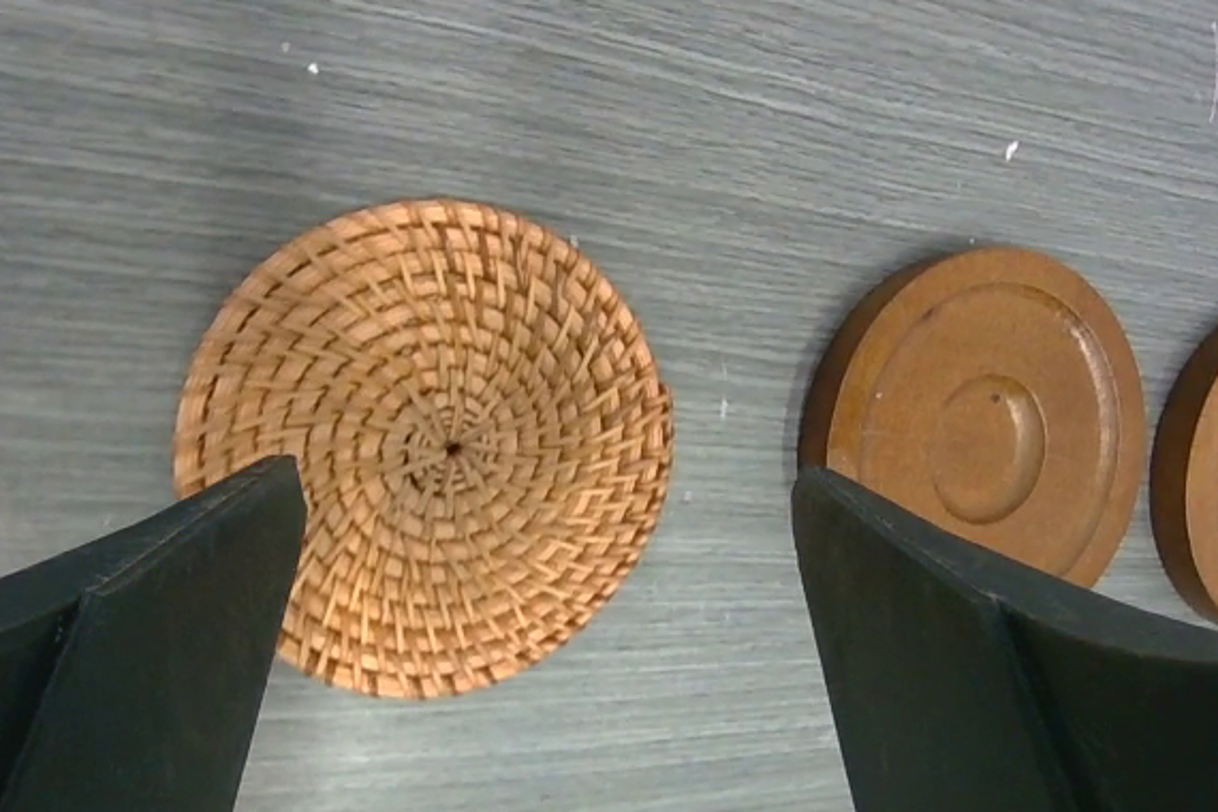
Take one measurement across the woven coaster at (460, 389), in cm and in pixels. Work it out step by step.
True size ≈ 10.5 cm
Opposite edges: (301, 238), (558, 645)
Size in the image = sqrt((558 - 301)^2 + (645 - 238)^2) = 481 px
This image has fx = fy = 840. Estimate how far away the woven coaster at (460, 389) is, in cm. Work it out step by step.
Distance = focal length * true size / size in the image = 840 * 10.5 / 481 = 18.3 cm
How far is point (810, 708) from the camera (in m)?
0.220
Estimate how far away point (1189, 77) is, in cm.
24.8
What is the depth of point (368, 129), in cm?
17.4
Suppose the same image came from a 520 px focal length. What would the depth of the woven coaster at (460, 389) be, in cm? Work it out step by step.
Distance = focal length * true size / size in the image = 520 * 10.5 / 481 = 11.4 cm
